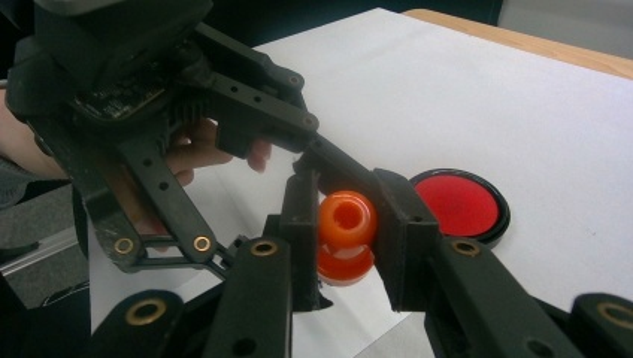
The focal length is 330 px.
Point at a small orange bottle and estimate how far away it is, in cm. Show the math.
Position in the image: (348, 221)
Opposite edges: (347, 191), (347, 284)
Size in pixels = 284 − 191 = 93 px
Physical size ≈ 2.7 cm
Distance = focal length × physical size ÷ size in pixels = 330 × 2.7 ÷ 93 = 9.6 cm
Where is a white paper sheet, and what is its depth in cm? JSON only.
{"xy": [429, 99], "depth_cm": 33.6}
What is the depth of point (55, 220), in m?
1.177
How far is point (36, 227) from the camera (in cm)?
115.9
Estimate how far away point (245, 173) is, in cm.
28.0
